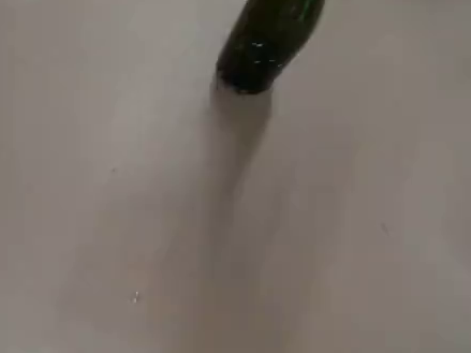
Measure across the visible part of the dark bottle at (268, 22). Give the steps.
Real span ≈ 8.3 cm
Edge pixels: (243, 9), (306, 42)
Span in the image = √((306 − 243)² + (42 − 9)²) = 71 px
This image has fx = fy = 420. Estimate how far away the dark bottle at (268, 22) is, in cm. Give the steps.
Depth = focal length × real span ÷ span in the image = 420 × 8.3 ÷ 71 = 49.1 cm
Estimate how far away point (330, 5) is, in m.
0.651
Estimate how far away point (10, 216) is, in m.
0.501
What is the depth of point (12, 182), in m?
0.507
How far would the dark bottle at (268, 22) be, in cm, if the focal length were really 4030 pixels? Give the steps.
Depth = focal length × real span ÷ span in the image = 4030 × 8.3 ÷ 71 = 471.1 cm
